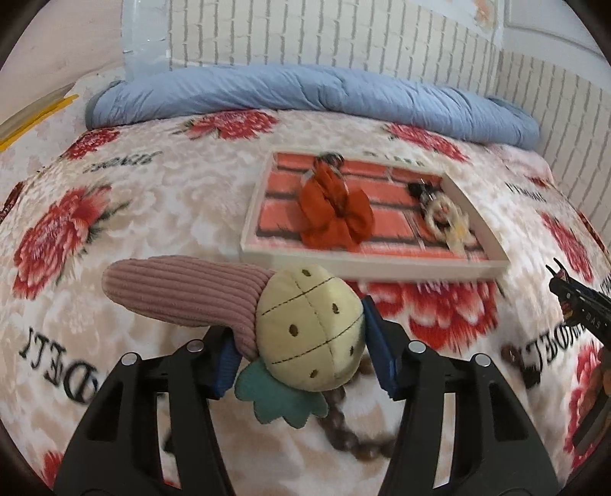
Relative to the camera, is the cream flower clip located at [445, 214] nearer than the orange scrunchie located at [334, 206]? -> No
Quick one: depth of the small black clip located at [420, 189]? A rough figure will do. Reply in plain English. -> The small black clip located at [420, 189] appears at a camera distance of 14 inches.
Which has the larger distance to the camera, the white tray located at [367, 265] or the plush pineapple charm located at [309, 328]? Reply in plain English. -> In this photo, of the white tray located at [367, 265] and the plush pineapple charm located at [309, 328], the more distant one is the white tray.
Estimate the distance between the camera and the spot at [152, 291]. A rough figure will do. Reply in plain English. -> The camera sees the spot at [152, 291] at a depth of 3 inches.
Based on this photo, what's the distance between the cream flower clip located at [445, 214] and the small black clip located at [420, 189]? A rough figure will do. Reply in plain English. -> As the crow flies, the cream flower clip located at [445, 214] to the small black clip located at [420, 189] is 3 inches.
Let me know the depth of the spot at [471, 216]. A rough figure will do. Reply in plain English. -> The spot at [471, 216] is at a depth of 12 inches.
